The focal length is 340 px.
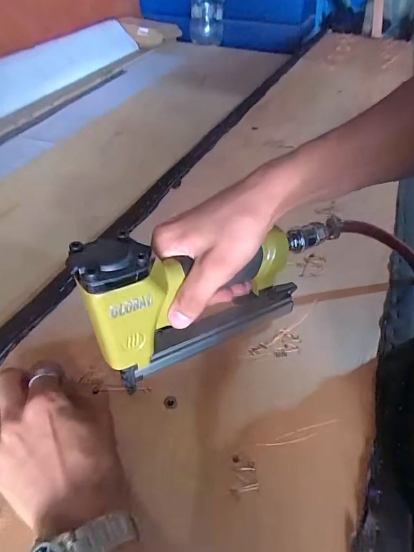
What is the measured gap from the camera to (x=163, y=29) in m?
1.62

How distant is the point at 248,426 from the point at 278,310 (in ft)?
0.38

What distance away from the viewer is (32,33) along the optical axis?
1253 millimetres

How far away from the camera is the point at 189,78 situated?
4.489 feet

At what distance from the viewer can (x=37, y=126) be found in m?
0.98

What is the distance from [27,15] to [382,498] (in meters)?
1.56

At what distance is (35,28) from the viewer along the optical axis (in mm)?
1253

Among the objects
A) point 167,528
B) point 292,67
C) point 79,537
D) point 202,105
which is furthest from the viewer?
point 202,105

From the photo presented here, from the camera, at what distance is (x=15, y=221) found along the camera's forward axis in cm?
64.4

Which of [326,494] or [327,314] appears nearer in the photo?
[326,494]

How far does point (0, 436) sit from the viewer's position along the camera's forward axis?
232mm

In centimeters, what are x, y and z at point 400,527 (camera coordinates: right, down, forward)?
(14.1, 18.3, 24.3)

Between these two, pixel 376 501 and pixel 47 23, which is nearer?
pixel 376 501

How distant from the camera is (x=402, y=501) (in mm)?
255

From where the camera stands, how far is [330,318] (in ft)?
1.27

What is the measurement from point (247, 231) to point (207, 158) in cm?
42.3

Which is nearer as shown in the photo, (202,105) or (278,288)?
(278,288)

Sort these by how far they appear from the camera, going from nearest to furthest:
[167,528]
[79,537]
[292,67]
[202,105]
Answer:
[79,537] < [167,528] < [292,67] < [202,105]

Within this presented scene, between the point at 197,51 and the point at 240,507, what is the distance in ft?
6.00

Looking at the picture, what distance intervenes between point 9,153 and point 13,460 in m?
0.85

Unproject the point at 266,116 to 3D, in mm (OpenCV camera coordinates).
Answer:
(128, -346, 763)

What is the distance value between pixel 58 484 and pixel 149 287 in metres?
0.14

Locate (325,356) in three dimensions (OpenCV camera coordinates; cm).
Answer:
(12.1, 8.3, 35.0)
